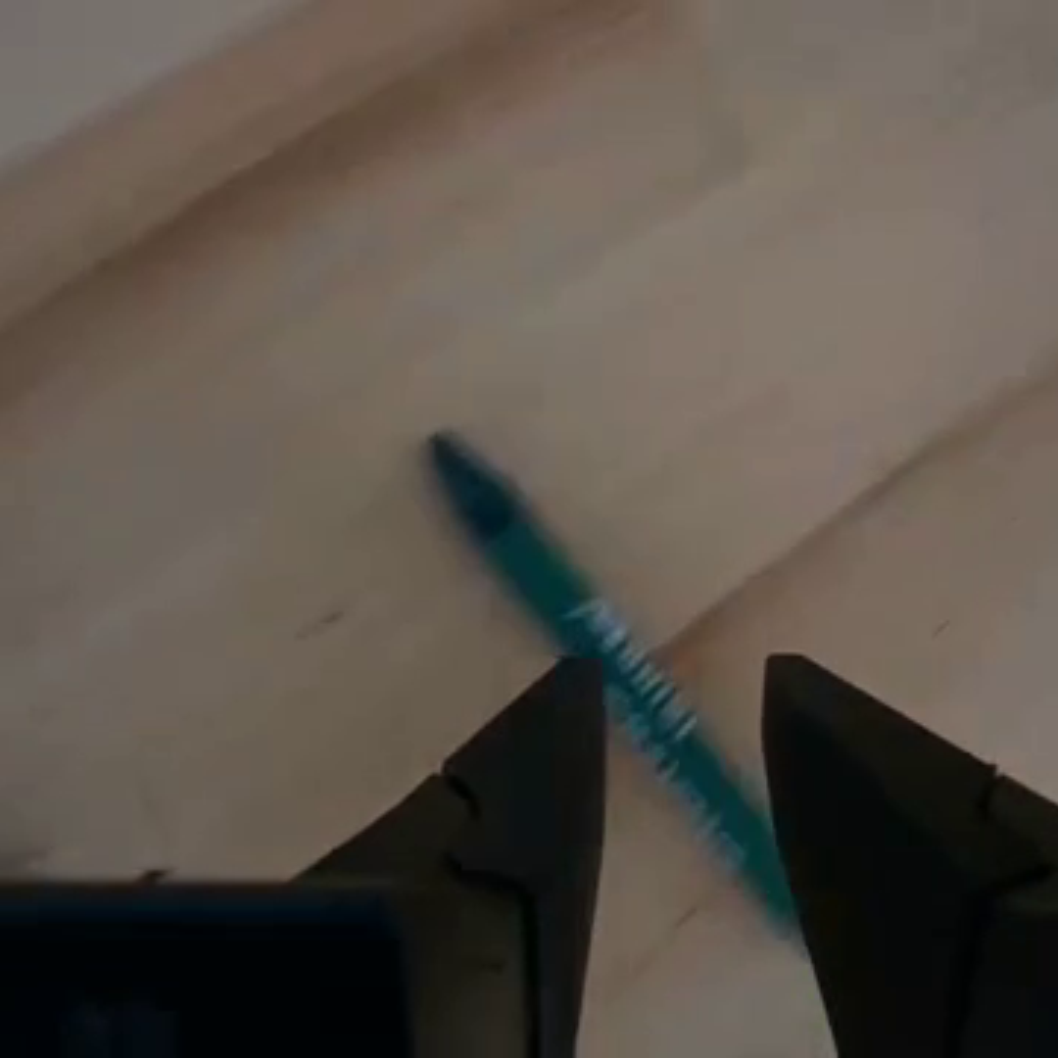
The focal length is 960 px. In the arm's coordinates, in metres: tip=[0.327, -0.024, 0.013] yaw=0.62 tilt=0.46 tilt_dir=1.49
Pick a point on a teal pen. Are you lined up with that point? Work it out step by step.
Teal pen: at (580, 618)
Going straight down, the gripper lands at: (639, 678)
Gap right in the picture ~ -0.009 m
Gap up in the picture ~ 0.009 m
Picture right, in the arm's axes = (cos(yaw), sin(yaw)) = (cos(0.62), sin(0.62)) = (0.814, 0.581)
Picture up, in the arm's axes = (-sin(yaw), cos(yaw)) = (-0.581, 0.814)
Move = gap right * picture right + gap up * picture up = -0.009 * (0.814, 0.581) + 0.009 * (-0.581, 0.814) = (-0.013, 0.002) m
Goal = tip + move = (0.327, -0.024) + (-0.013, 0.002) = (0.314, -0.022) m
Distance to move = sqrt((-0.013)**2 + 0.002**2) = 0.013 m
Lined up (within 0.02 m)? 0.013 < 0.02, so yes
